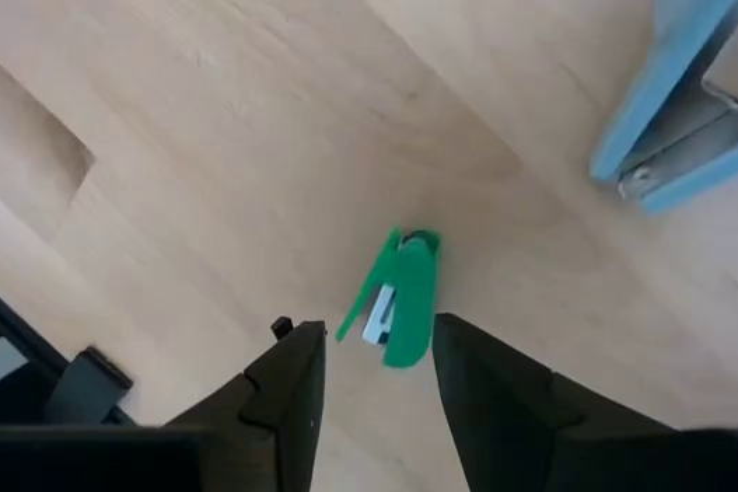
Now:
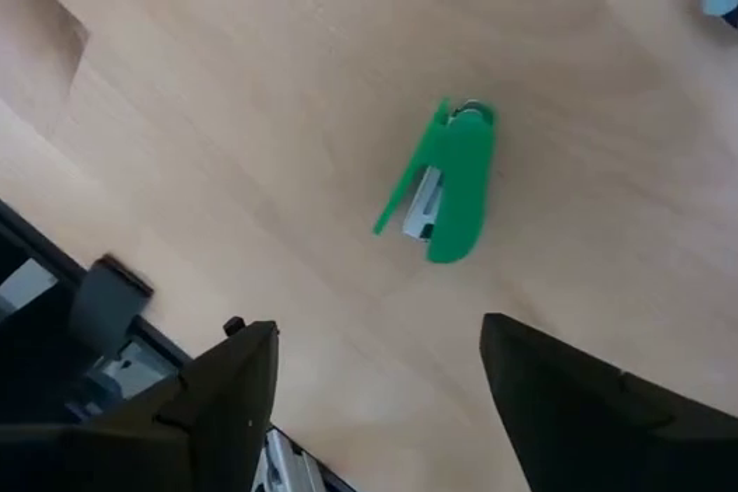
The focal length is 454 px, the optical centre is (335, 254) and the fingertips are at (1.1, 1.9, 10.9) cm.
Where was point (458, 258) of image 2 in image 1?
[412, 364]
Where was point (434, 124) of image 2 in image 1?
[387, 248]
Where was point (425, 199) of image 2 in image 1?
[381, 311]
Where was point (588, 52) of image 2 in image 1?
[513, 197]
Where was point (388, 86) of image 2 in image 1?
[349, 212]
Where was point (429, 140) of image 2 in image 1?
[383, 261]
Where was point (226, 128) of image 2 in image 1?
[208, 241]
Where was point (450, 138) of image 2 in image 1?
[400, 260]
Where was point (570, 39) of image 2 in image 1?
[497, 186]
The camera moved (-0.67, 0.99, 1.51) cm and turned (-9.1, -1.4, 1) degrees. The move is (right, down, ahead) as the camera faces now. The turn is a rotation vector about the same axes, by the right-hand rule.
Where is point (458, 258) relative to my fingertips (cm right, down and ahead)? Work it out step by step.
Same point in image 1: (412, 364)
Lens distortion: small
Without the rotation = (412, 364) rotated by (9.1, 1.4, -1) degrees = (423, 289)
Parallax in x = 423 − 458 = -35 px
Pixels from centre = 423 − 335 = 88 px
Depth = (focal length × move right − pixels from centre × move ahead) ÷ parallax = (454 × (-0.67) − 88 × 1.51) ÷ (-35) = (-304.18 − 132.88) ÷ (-35) = -437.06 ÷ (-35) = 12.5 cm
Right of the camera = (x − centre x) × depth ÷ focal length = (458 − 335) × 12.5 ÷ 454 = 3.4 cm
Down from the camera = (y − centre y) × depth ÷ focal length = (258 − 254) × 12.5 ÷ 454 = 0.1 cm
From the fingertips = (right, down, depth) − fingertips = (3.4, 0.1, 12.5) − (1.1, 1.9, 10.9) = (2.3, -1.8, 1.6) cm
Would the fingertips close on that exact spot? no
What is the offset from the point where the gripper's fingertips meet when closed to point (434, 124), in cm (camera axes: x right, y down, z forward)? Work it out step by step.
Same point in image 1: (387, 248)
Lens distortion: small
Without the rotation = (387, 248) rotated by (9.1, 1.4, -1) degrees = (398, 174)
Parallax in y = 174 − 124 = 50 px
Pixels from centre = 174 − 254 = -80 px
Depth = (focal length × move down − pixels from centre × move ahead) ÷ parallax = (454 × 0.99 − (-80) × 1.51) ÷ 50 = (449.46 − (-120.8)) ÷ 50 = 570.26 ÷ 50 = 11.4 cm
Right of the camera = (x − centre x) × depth ÷ focal length = (434 − 335) × 11.4 ÷ 454 = 2.5 cm
Down from the camera = (y − centre y) × depth ÷ focal length = (124 − 254) × 11.4 ÷ 454 = -3.3 cm
From the fingertips = (right, down, depth) − fingertips = (2.5, -3.3, 11.4) − (1.1, 1.9, 10.9) = (1.4, -5.2, 0.5) cm
Would the fingertips close on that exact spot? no
